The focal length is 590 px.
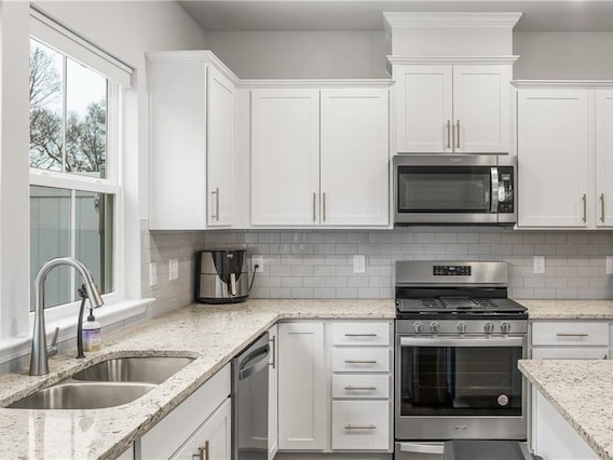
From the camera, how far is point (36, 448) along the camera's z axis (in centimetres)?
126

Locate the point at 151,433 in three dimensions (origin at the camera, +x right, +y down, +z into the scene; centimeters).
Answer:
(-41, 53, 154)

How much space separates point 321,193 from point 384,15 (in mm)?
1141

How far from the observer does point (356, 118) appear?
3.64 metres

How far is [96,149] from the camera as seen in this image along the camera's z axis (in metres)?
2.75

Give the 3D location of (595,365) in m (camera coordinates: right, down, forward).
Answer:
(0.97, 0.46, 2.01)

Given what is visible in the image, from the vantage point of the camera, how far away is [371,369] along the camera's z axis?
335 cm

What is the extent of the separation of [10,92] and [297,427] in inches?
91.3

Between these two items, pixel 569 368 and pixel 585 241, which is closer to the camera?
pixel 569 368

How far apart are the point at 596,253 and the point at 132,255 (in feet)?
9.73

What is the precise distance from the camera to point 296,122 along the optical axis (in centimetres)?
365

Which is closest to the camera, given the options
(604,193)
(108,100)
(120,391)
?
(120,391)

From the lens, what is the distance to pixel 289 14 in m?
3.67

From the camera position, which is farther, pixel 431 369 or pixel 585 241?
pixel 585 241

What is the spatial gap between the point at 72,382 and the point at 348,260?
7.55ft

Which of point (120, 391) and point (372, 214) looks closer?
point (120, 391)

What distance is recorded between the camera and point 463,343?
3.29m

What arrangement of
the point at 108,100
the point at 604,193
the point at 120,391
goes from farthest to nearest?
1. the point at 604,193
2. the point at 108,100
3. the point at 120,391

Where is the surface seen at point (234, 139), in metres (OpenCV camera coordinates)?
(-0.44, -0.56, 3.64)

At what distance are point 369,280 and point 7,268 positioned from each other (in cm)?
249

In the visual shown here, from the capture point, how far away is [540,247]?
394cm

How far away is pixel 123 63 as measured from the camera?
283 cm

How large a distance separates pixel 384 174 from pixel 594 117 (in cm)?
132
